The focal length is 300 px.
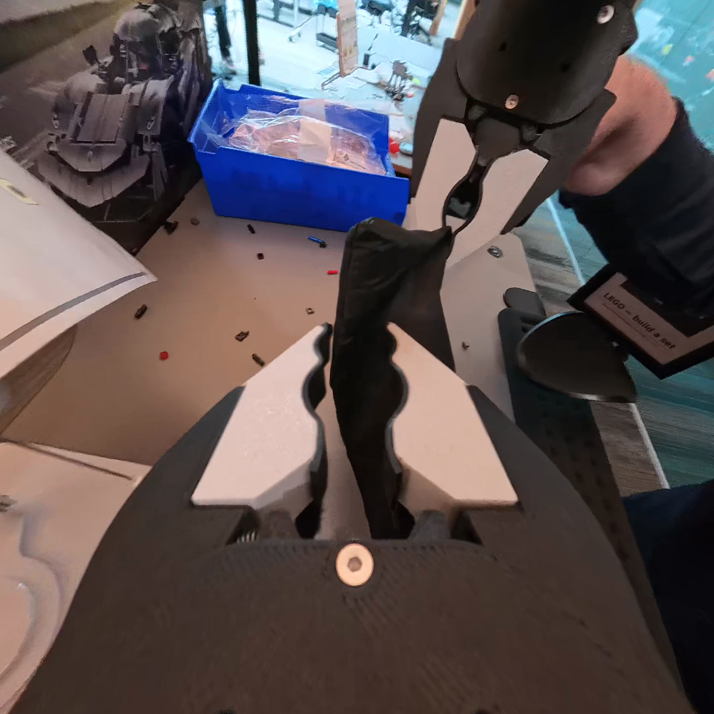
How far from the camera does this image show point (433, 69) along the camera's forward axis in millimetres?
2382

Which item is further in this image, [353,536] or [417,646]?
[353,536]

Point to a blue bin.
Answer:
[301,193]

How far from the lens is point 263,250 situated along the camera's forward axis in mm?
428

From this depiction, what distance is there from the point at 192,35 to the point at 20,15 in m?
0.243

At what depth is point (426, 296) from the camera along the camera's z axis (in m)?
0.165

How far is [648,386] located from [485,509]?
8.659 feet

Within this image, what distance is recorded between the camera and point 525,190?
16.6 centimetres

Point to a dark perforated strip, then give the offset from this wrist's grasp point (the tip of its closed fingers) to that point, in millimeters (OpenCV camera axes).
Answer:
(560, 444), offset (225, 112, 180)

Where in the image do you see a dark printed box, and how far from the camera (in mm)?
(108, 116), 299 mm

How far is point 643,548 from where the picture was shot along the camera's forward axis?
1.213ft

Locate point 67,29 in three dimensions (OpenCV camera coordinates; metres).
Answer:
(-0.235, -0.266, 0.243)

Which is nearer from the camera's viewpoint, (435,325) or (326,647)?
(326,647)

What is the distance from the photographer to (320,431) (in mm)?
78

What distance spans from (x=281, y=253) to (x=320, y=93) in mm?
1818

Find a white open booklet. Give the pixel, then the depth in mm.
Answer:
(58, 270), 120 mm

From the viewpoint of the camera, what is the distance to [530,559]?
0.175ft

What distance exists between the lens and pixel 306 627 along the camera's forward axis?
0.139ft

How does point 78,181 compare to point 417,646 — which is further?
point 78,181

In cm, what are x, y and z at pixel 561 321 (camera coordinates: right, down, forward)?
(22.4, -3.9, 32.9)

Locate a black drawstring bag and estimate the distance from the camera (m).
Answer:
(370, 293), 0.125 m

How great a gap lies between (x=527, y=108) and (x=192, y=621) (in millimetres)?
223
